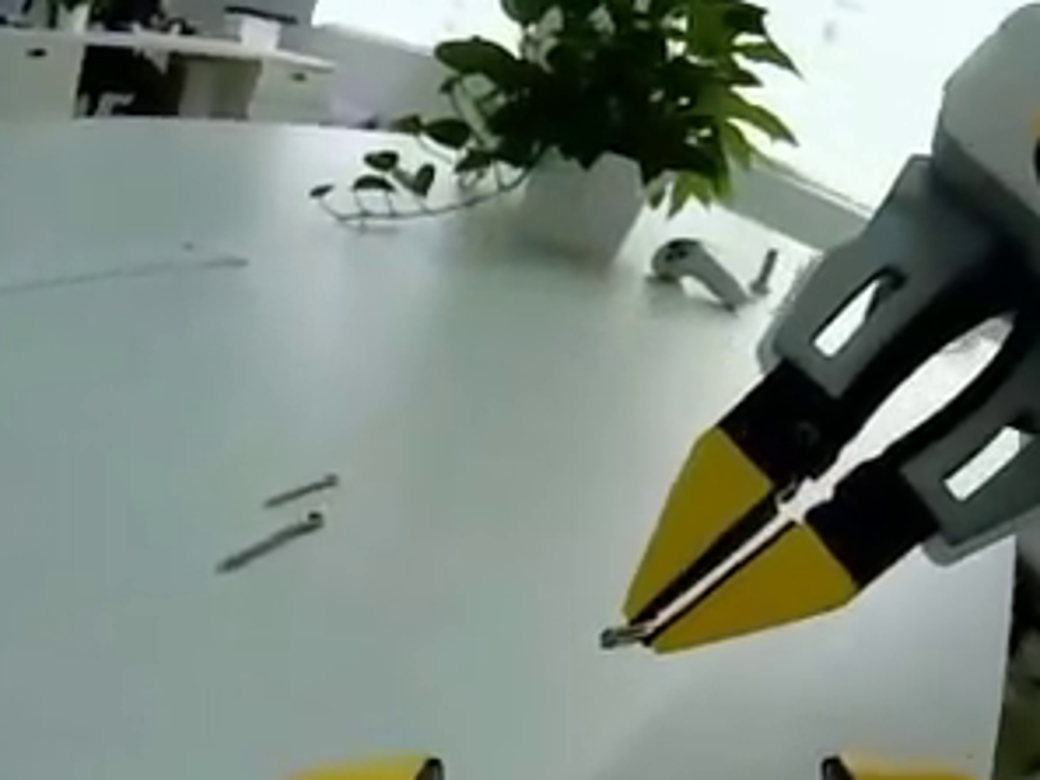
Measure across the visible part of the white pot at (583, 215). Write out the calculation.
Physical size ≈ 13.3 cm
Edge pixels: (520, 209), (639, 209)
Size in the image = 639 - 520 = 119 px
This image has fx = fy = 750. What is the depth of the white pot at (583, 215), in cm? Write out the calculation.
Distance = focal length · physical size / size in the image = 750 · 13.3 / 119 = 83.8 cm
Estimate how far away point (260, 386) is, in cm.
35.2
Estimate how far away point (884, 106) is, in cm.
213.5
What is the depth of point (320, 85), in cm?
283.9
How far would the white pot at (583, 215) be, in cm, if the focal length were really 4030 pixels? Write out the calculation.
Distance = focal length · physical size / size in the image = 4030 · 13.3 / 119 = 450.4 cm
